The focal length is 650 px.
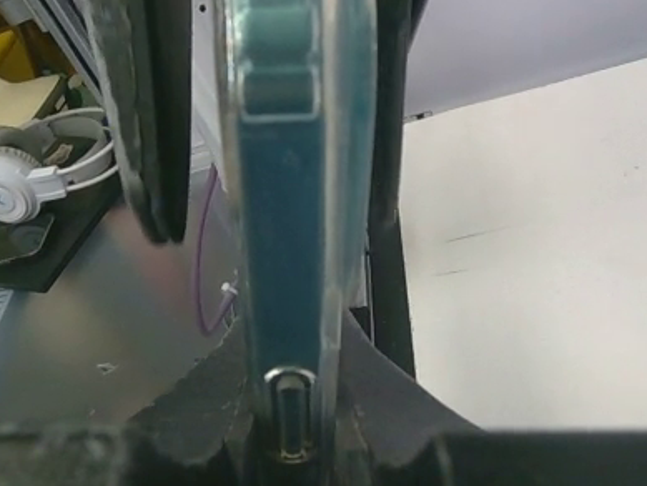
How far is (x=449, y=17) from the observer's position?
76.8 cm

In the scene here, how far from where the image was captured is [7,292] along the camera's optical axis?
811 mm

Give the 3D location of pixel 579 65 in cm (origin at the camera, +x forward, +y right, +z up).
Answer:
(80.8, 31.8, 22.0)

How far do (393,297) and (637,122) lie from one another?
307 millimetres

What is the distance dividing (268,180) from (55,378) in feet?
2.234

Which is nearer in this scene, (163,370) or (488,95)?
(163,370)

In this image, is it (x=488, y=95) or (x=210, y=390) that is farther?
(x=488, y=95)

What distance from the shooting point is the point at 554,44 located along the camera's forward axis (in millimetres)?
787

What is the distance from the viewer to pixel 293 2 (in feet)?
0.224

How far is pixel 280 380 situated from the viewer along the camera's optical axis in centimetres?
8.6

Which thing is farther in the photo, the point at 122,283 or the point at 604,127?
the point at 122,283

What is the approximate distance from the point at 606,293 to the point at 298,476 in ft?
1.634

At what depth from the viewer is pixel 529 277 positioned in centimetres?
56.9

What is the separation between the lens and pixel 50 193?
83.3cm

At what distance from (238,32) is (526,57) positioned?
0.806m

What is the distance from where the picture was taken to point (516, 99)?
74.4cm

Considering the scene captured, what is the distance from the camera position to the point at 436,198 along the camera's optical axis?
0.675 meters

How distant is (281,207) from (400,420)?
3.0cm

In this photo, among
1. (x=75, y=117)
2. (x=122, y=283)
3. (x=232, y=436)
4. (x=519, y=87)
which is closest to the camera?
(x=232, y=436)

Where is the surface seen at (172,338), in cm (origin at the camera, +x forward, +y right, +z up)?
(66.3, -15.6, -9.8)

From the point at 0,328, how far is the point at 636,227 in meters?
0.698

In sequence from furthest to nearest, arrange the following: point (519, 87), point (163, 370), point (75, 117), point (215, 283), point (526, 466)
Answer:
1. point (75, 117)
2. point (519, 87)
3. point (215, 283)
4. point (163, 370)
5. point (526, 466)

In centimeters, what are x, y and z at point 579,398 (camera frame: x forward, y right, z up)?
(48.1, 18.7, -11.4)
